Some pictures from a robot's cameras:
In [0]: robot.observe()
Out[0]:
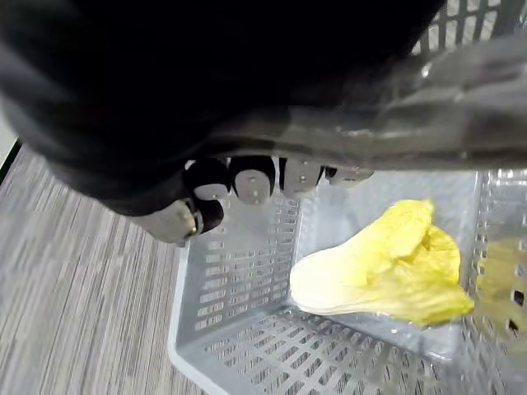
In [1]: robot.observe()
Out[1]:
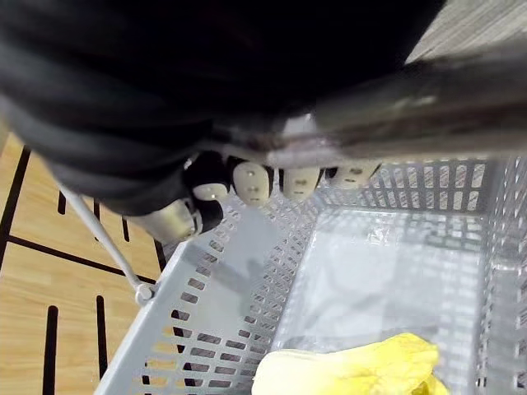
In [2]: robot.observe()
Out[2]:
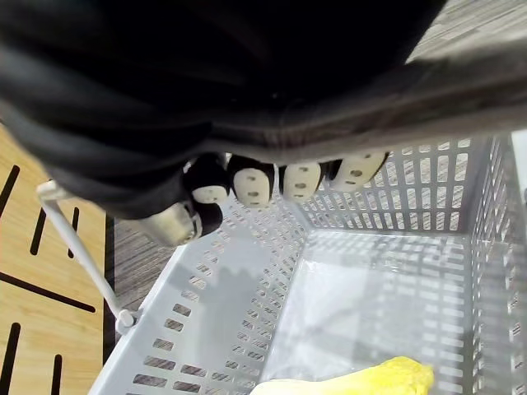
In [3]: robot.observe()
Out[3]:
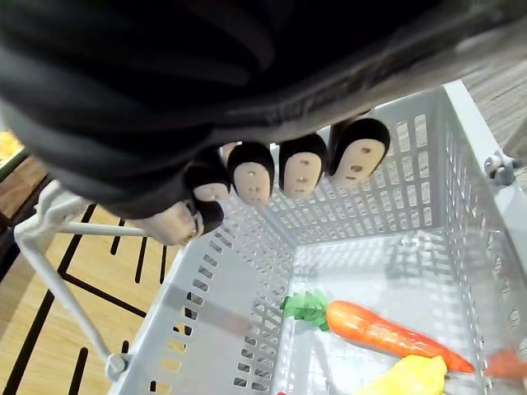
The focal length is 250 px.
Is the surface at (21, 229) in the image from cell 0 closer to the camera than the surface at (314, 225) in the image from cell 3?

no

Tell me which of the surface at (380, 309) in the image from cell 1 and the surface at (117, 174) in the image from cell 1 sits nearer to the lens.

the surface at (117, 174) in the image from cell 1

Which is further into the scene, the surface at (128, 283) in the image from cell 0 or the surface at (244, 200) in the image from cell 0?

the surface at (128, 283) in the image from cell 0

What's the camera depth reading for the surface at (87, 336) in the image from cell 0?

approximately 64.9 centimeters

